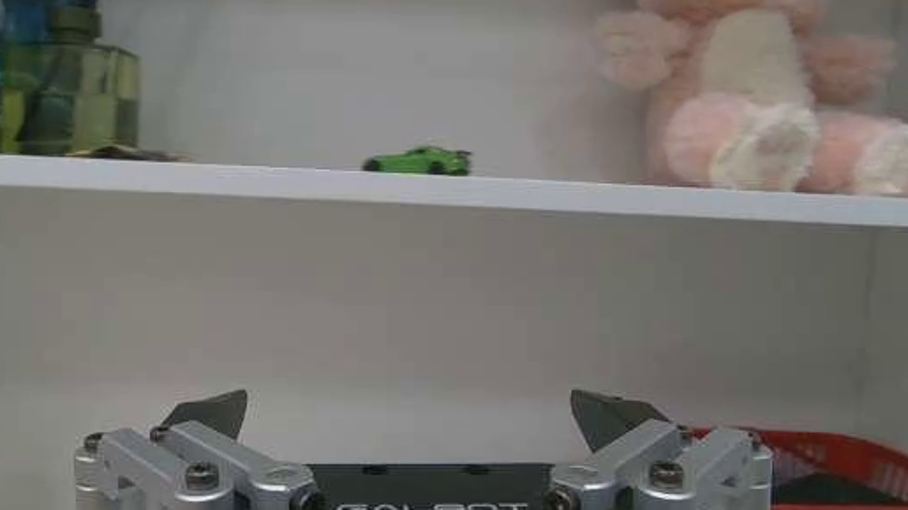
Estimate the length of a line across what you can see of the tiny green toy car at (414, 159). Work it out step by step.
True span ≈ 7.3 cm
Edge pixels: (373, 157), (470, 162)
Span in the image = √((470 − 373)² + (162 − 157)²) = 97 px
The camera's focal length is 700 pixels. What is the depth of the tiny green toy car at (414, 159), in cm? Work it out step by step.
Distance = focal length × true span ÷ span in the image = 700 × 7.3 ÷ 97 = 52.7 cm
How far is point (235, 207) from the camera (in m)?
0.658
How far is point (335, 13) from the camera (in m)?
0.647
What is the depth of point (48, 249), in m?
0.649
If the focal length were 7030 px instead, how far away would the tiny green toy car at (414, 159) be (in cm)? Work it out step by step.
Distance = focal length × true span ÷ span in the image = 7030 × 7.3 ÷ 97 = 529.1 cm
